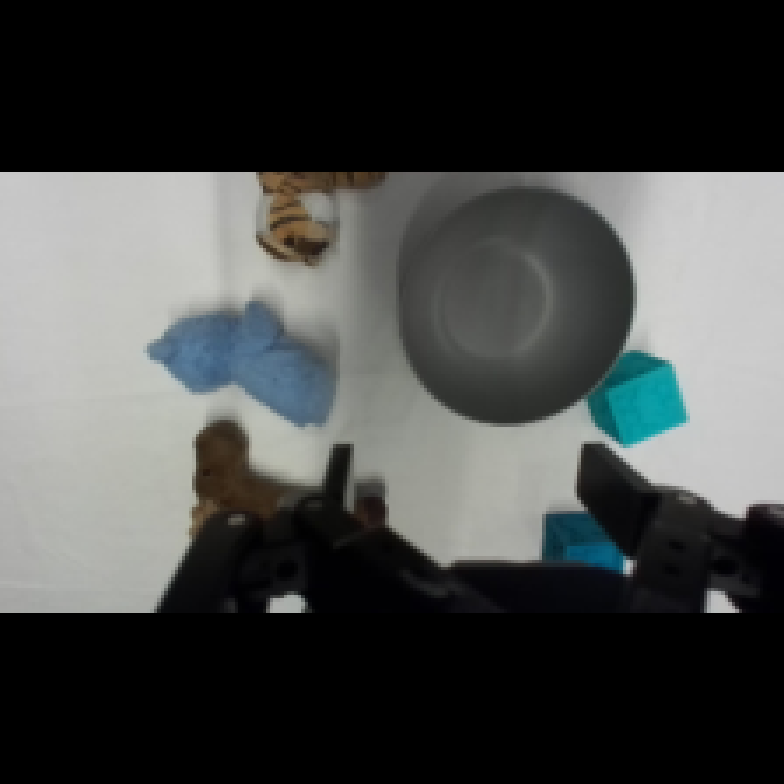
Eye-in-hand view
Measured across, the grey bowl at (519,302) comes to 7 in.
Of the two, the striped tan plush toy at (299,208) and the grey bowl at (519,302), the one nearest the camera is the striped tan plush toy.
The distance from the grey bowl at (519,302) to the small blue toy at (642,397) is 5 in.
